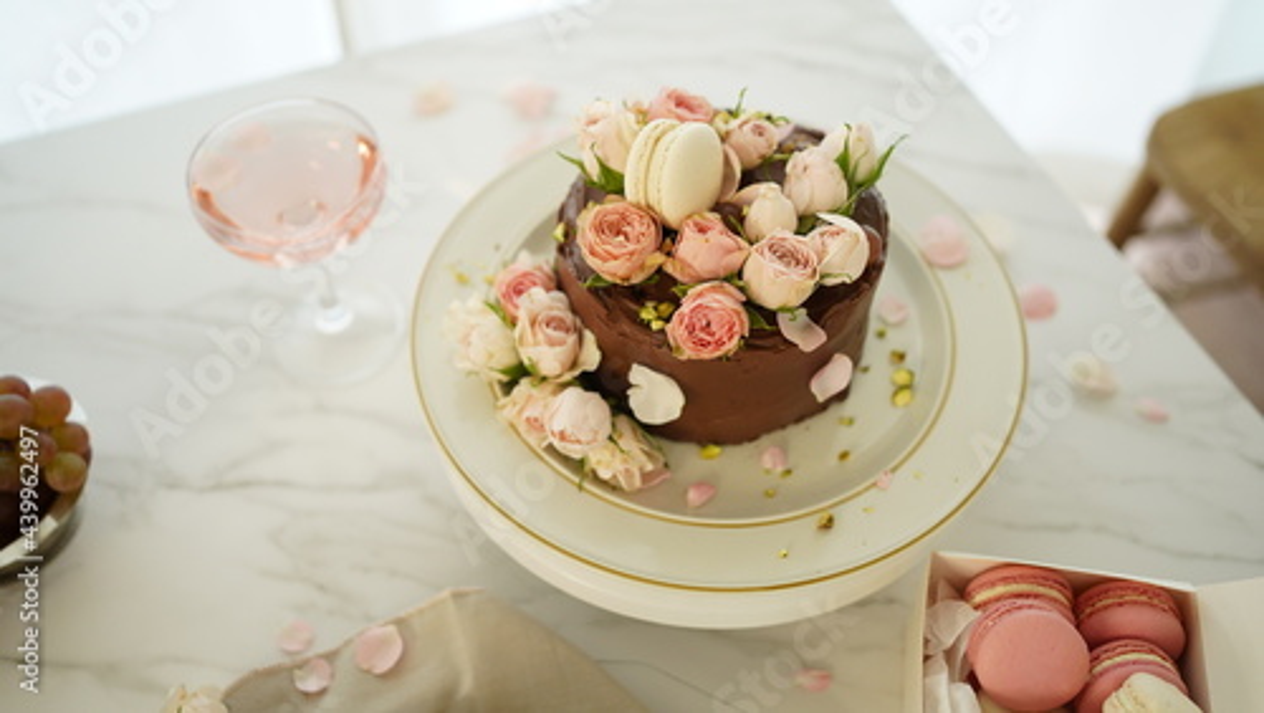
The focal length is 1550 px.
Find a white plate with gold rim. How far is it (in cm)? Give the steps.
Position in the image: (752, 501)
Edge pixels: (438, 441), (1009, 431)
Apparent span = √((1009 − 438)² + (441 − 431)²) = 571 px
Physical span ≈ 25.1 cm
Distance from the camera = focal length × physical span / apparent span = 1550 × 25.1 / 571 = 68.1 cm
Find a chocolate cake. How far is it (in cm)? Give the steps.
Position in the image: (762, 352)
Edge pixels: (590, 329), (868, 319)
Apparent span = √((868 − 590)² + (329 − 319)²) = 278 px
Physical span ≈ 12.0 cm
Distance from the camera = focal length × physical span / apparent span = 1550 × 12.0 / 278 = 66.9 cm
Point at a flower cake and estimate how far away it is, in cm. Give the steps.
Position in the image: (683, 286)
Edge pixels: (501, 413), (886, 150)
Apparent span = √((886 − 501)² + (413 − 150)²) = 466 px
Physical span ≈ 19.7 cm
Distance from the camera = focal length × physical span / apparent span = 1550 × 19.7 / 466 = 65.5 cm
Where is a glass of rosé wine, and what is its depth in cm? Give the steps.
Position in the image: (302, 223)
Edge pixels: (261, 104), (355, 380)
Apparent span = √((355 − 261)² + (380 − 104)²) = 292 px
Physical span ≈ 14.9 cm
Distance from the camera = focal length × physical span / apparent span = 1550 × 14.9 / 292 = 79.1 cm
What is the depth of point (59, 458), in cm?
69.8
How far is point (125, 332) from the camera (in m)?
0.83
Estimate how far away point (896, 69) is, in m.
0.97
